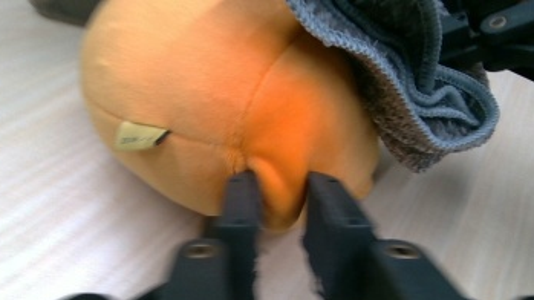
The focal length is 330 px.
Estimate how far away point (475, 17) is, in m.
0.131
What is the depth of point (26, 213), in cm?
15.7
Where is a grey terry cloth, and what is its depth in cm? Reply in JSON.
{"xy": [433, 107], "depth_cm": 13.4}
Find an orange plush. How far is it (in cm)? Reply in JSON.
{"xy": [222, 95], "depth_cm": 10.5}
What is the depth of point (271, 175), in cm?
9.5
